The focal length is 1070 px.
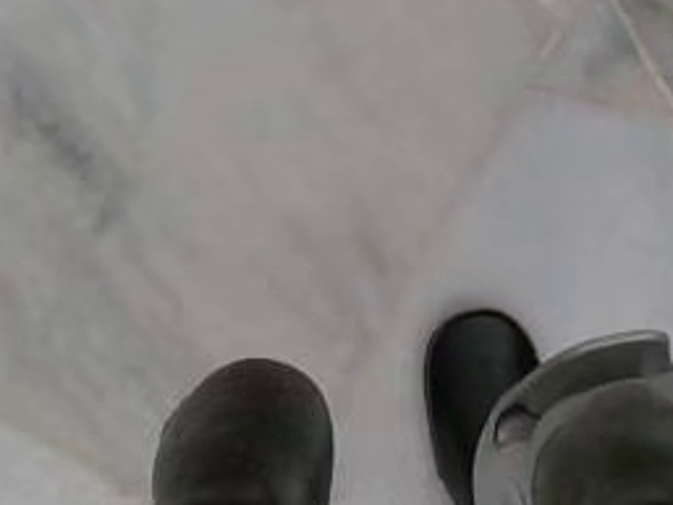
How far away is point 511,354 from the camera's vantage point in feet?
1.937

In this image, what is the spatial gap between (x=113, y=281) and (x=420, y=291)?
0.176 metres

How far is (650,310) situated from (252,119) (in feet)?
0.821

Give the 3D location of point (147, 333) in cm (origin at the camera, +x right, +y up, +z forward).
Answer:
(-10.9, -4.8, 61.3)

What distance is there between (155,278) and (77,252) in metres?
0.048

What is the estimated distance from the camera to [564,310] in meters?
0.601

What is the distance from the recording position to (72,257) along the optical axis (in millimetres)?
615

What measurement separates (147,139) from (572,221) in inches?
9.61

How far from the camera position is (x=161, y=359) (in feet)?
2.008

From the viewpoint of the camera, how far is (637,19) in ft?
1.975

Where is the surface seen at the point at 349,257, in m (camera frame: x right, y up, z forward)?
(0.007, -0.004, 0.607)

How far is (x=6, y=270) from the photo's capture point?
2.021 feet

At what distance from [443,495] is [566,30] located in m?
0.272

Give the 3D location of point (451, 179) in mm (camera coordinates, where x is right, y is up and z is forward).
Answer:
(65, 40, 605)

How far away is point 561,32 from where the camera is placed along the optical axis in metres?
0.603

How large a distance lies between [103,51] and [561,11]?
256 mm

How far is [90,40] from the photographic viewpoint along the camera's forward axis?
2.014 ft

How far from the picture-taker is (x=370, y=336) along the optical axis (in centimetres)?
60.6
